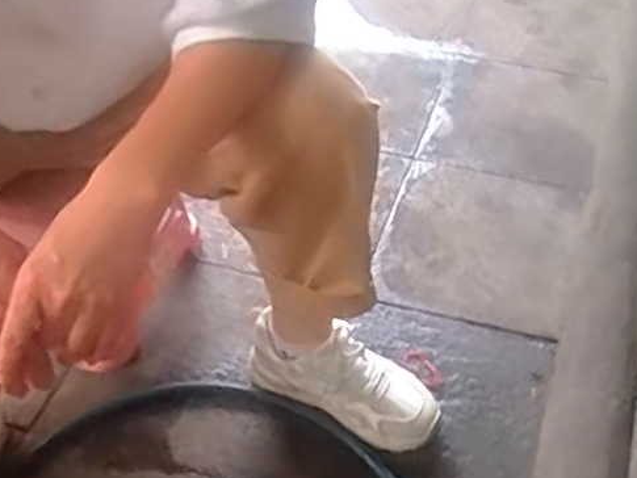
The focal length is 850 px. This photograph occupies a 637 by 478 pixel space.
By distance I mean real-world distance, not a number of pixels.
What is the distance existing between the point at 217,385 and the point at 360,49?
0.710m

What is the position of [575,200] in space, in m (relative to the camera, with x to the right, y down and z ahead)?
(0.369, -0.055, 1.177)

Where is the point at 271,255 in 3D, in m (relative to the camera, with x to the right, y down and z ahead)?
(-0.038, 0.016, 0.765)

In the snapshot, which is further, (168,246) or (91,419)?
(168,246)

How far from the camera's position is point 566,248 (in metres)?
1.112

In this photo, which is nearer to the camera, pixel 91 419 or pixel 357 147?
pixel 357 147

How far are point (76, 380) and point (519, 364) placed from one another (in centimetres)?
51.6

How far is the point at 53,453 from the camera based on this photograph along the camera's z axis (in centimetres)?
93.1

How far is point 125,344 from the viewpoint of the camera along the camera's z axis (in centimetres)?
102.8

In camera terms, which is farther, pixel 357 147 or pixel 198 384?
pixel 198 384

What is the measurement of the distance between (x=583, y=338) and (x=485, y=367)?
12.7cm

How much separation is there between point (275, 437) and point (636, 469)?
0.408 m

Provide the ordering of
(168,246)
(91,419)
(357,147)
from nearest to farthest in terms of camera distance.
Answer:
(357,147) < (91,419) < (168,246)

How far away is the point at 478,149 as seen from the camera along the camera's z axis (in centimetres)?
128.5

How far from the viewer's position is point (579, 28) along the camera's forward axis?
58.07 inches

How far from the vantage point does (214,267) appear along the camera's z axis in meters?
1.138

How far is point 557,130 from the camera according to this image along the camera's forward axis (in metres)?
1.301

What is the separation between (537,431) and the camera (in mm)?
928

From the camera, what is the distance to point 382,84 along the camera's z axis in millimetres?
1401

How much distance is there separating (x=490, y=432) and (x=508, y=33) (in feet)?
2.634

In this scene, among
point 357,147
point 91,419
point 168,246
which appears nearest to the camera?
point 357,147

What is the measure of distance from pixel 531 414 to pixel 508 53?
72.5 cm

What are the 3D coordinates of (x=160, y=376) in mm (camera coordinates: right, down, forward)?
(-180, 163, 1018)
